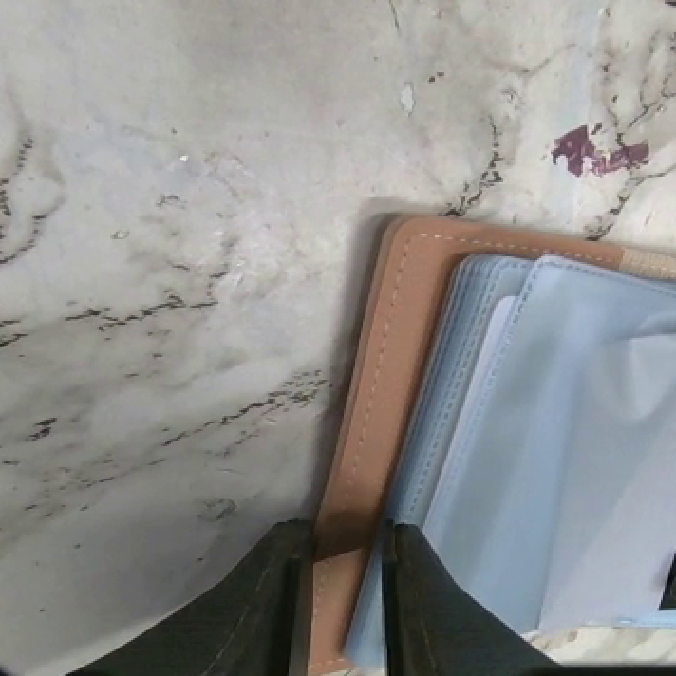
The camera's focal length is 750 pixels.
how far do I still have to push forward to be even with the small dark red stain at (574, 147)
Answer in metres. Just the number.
0.055
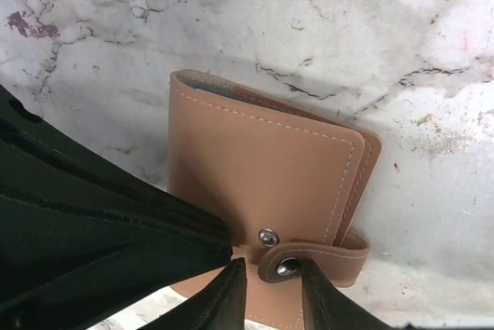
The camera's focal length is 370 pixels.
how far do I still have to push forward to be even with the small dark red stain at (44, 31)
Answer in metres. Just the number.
0.075
